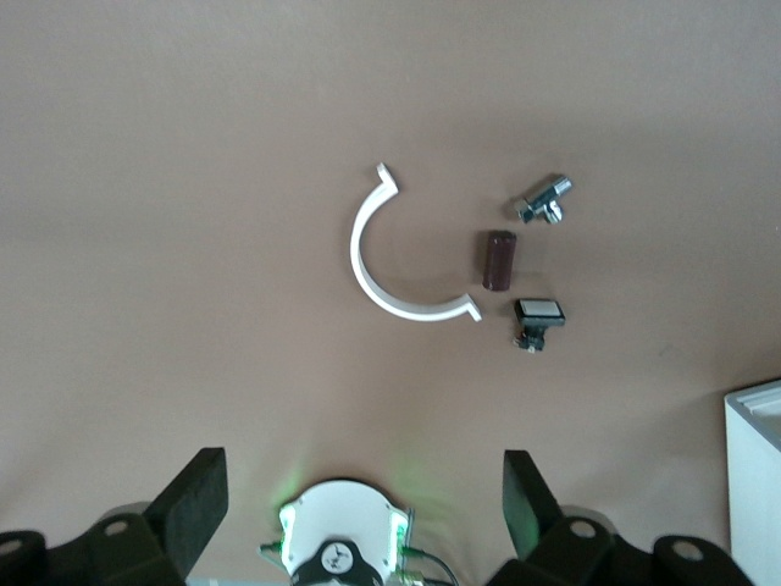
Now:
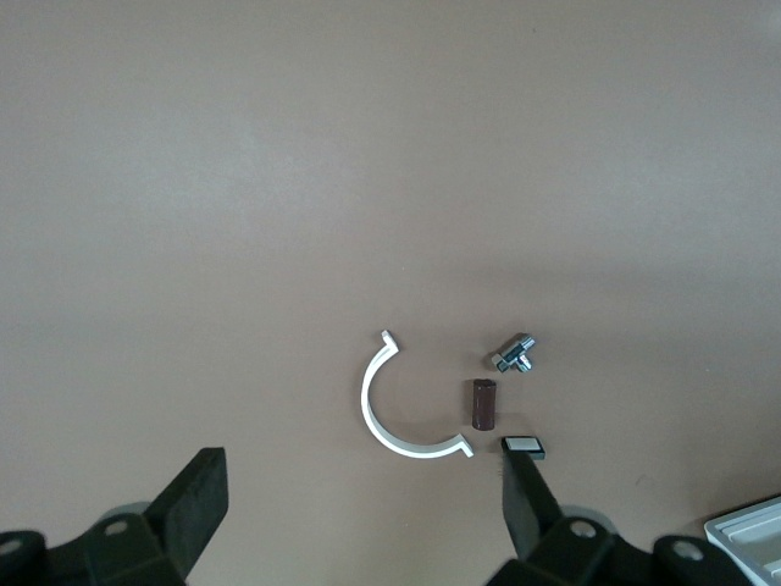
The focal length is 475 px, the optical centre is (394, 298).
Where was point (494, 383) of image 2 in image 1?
[514, 236]
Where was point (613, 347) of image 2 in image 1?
[666, 196]
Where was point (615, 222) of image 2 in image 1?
[708, 17]
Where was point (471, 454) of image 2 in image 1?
[479, 318]
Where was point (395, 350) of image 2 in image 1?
[394, 191]
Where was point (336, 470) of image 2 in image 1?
[322, 330]
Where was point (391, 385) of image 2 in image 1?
[387, 233]
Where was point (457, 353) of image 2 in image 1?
[471, 196]
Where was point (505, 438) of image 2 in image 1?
[520, 301]
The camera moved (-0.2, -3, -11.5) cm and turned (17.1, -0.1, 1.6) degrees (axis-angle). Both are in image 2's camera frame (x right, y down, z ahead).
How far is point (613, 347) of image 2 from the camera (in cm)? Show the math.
Same point in image 1: (666, 196)
Lens distortion: small
With the camera's turn undone = (666, 196) rotated by (-17.1, 0.1, -1.6) degrees = (660, 332)
Parallax in x = 660 − 613 = 47 px
Pixels from centre = 660 − 394 = 266 px
Depth = (focal length × move right − pixels from centre × move ahead) / parallax = (475 × (-0.2) − 266 × (-11.5)) / 47 = (-95 − (-3059)) / 47 = 2964 / 47 = 63.1 cm
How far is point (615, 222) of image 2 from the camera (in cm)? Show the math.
Same point in image 1: (708, 17)
Lens distortion: small
With the camera's turn undone = (708, 17) rotated by (-17.1, 0.1, -1.6) degrees = (667, 176)
Parallax in x = 667 − 615 = 52 px
Pixels from centre = 667 − 394 = 273 px
Depth = (focal length × move right − pixels from centre × move ahead) / parallax = (475 × (-0.2) − 273 × (-11.5)) / 52 = (-95 − (-3139.5)) / 52 = 3044.5 / 52 = 58.5 cm
